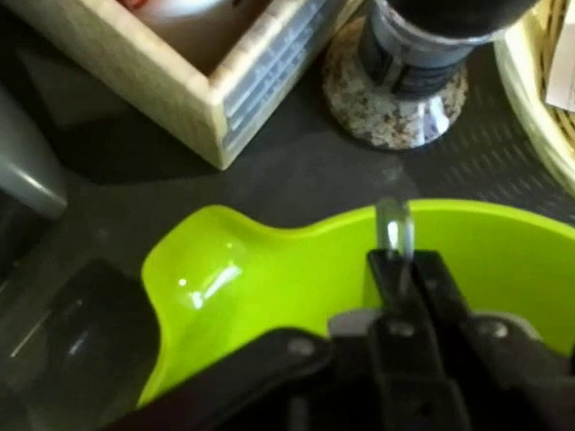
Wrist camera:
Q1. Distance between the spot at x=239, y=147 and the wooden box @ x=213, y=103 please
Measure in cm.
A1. The distance of the spot at x=239, y=147 from the wooden box @ x=213, y=103 is about 6.5 centimeters.

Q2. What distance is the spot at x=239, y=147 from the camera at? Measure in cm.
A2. Seen from the camera, the spot at x=239, y=147 lies at a depth of 28.6 centimeters.

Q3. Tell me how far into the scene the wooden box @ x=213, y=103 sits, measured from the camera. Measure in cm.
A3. The estimated depth of the wooden box @ x=213, y=103 from the camera is 22.1 centimeters.

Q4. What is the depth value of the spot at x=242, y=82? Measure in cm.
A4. The depth of the spot at x=242, y=82 is 22.7 centimeters.

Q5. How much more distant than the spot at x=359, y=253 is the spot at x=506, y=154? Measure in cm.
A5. From the camera, the spot at x=506, y=154 is more distant than the spot at x=359, y=253 by 10.0 centimeters.

